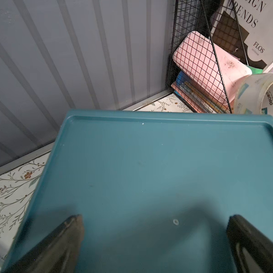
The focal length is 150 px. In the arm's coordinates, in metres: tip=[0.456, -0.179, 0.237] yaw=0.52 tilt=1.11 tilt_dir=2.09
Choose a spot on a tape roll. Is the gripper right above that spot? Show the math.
Tape roll: at (264, 94)
Going straight down, the gripper lands at: (153, 224)
Gap right in the image ≈ 0.211 m
Gap up in the image ≈ 0.216 m
Image right, in the arm's axes = (cos(yaw), sin(yaw)) = (cos(0.52), sin(0.52)) = (0.868, 0.497)
Image up, in the arm's axes = (-sin(yaw), cos(yaw)) = (-0.497, 0.868)
Move = gap right * image right + gap up * image up = 0.211 * (0.868, 0.497) + 0.216 * (-0.497, 0.868) = (0.076, 0.292) m
New position = tip + move = (0.456, -0.179) + (0.076, 0.292) = (0.532, 0.113) m
Length of the move = sqrt(0.076^2 + 0.292^2) = 0.302 m
Lined up (within 0.02 m)? 0.302 >= 0.02, so no
